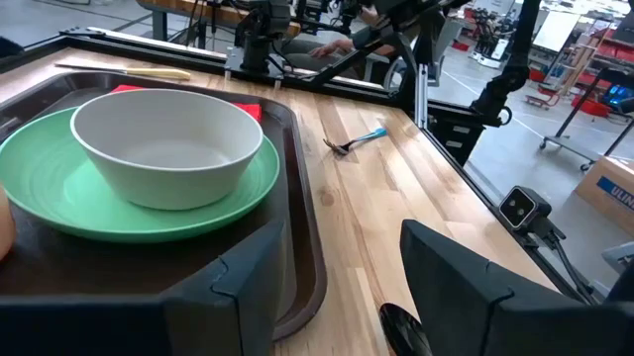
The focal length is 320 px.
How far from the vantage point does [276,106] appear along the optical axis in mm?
587

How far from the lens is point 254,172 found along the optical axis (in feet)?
1.249

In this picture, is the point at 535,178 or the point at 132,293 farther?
the point at 535,178

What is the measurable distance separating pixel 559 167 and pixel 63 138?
4.363 metres

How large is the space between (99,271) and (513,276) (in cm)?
28.6

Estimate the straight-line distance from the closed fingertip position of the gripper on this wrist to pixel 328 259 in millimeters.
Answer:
216

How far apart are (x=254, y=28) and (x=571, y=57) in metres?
5.288

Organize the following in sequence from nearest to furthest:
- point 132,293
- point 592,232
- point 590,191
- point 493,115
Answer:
1. point 132,293
2. point 493,115
3. point 592,232
4. point 590,191

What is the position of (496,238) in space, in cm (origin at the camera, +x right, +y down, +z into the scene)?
(23.2, 7.5, 41.6)

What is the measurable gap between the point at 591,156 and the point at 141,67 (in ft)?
14.854

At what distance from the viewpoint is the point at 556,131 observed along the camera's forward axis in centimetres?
437.6

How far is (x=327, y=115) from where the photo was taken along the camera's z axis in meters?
0.668

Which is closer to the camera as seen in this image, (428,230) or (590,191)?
(428,230)

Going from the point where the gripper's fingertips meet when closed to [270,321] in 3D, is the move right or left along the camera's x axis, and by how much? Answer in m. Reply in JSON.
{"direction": "left", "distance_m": 0.023}

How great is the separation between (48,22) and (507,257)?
4315 mm

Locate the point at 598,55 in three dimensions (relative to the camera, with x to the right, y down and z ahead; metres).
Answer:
(3.602, -1.616, 4.088)

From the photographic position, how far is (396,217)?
0.406 metres

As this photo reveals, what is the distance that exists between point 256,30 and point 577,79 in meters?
5.344

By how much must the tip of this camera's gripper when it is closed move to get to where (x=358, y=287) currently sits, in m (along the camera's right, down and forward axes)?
(0.026, 0.079, 0.187)

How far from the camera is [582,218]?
266.7 cm

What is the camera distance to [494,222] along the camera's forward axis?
448 millimetres

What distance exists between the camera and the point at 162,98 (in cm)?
36.8

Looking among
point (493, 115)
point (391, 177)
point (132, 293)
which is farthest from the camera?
point (493, 115)

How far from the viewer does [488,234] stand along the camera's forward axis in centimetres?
41.9

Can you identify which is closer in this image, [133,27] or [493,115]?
[493,115]

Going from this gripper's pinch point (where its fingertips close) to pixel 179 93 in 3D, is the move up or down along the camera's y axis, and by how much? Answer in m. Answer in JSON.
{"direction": "up", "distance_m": 0.122}

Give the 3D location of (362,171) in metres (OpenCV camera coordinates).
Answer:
(0.065, -0.015, 0.489)
